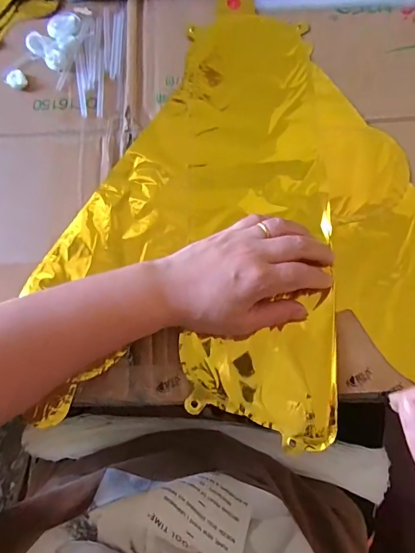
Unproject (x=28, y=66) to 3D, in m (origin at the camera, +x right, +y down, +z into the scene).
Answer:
(-0.185, -0.217, 0.405)

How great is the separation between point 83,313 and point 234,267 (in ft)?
0.36

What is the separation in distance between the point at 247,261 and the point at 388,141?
19.4 centimetres

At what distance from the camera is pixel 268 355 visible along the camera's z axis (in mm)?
325

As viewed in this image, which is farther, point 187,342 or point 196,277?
point 187,342

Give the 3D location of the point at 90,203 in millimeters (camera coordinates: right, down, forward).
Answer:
(-107, -67, 358)

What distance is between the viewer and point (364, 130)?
1.198 ft

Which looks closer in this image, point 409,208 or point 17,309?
point 17,309

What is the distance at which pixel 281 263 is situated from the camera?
0.29 m

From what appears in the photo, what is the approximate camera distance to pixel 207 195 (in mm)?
361

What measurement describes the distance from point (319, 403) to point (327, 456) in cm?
20.9

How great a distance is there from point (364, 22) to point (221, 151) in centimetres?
21.4

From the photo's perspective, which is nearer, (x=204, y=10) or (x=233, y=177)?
(x=233, y=177)

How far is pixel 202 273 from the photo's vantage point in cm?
29.2

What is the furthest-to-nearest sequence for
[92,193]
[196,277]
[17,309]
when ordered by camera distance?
[92,193] > [196,277] > [17,309]

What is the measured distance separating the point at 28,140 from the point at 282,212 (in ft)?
0.84

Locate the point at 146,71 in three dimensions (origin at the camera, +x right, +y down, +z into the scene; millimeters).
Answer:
(-63, -211, 402)

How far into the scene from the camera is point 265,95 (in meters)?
0.38

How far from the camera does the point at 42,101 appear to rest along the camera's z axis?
0.40m

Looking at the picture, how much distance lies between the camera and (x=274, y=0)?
0.42 m

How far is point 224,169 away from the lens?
367 mm

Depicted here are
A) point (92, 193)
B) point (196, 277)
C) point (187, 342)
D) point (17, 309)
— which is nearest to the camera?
point (17, 309)

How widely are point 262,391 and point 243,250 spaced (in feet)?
0.38
